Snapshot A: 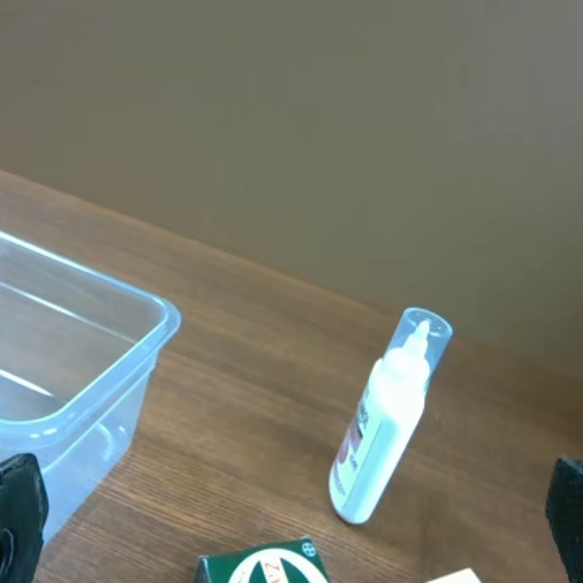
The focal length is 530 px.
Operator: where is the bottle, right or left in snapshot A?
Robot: Right.
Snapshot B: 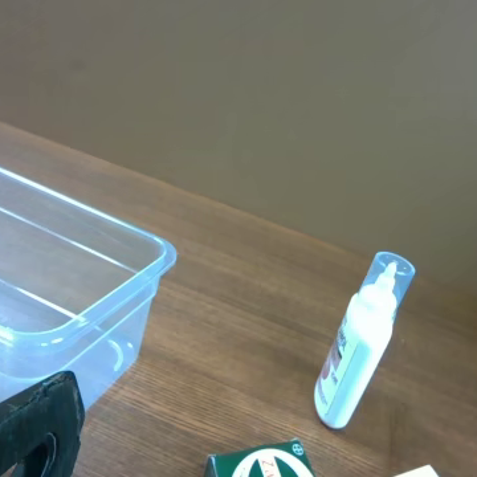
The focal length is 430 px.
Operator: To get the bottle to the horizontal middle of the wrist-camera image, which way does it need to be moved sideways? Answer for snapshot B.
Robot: Left.
